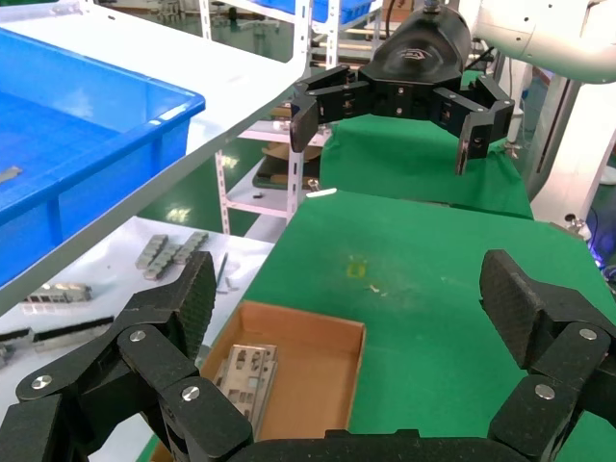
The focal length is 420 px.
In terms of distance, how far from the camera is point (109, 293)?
81.8 cm

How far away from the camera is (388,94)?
0.313 metres

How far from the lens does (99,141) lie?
458mm

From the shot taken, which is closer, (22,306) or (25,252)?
(25,252)

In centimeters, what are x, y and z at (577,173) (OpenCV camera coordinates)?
(114.4, -24.3, 173.8)

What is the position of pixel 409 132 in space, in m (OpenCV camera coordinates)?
(0.329, -0.319, 1.352)

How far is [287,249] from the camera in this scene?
78.3 centimetres

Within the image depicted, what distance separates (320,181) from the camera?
1485mm

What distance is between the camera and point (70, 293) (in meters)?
0.793

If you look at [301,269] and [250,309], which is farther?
[301,269]

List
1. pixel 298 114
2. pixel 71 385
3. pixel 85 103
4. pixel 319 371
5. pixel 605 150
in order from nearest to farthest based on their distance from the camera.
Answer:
pixel 71 385 < pixel 298 114 < pixel 85 103 < pixel 319 371 < pixel 605 150

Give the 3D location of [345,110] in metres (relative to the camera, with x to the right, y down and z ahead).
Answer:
(0.028, -0.091, 0.316)

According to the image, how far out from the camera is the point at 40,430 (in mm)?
78

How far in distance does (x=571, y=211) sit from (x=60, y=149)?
1.988m

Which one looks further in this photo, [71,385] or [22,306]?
[22,306]

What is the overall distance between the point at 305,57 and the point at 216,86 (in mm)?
187

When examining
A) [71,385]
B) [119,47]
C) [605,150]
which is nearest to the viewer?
[71,385]

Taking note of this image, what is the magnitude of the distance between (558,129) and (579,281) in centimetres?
121.7

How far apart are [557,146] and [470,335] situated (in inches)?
57.33

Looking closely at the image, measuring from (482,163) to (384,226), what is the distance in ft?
2.173

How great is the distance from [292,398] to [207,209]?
178.6 centimetres

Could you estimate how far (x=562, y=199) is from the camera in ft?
5.950

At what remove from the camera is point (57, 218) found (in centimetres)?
29.6
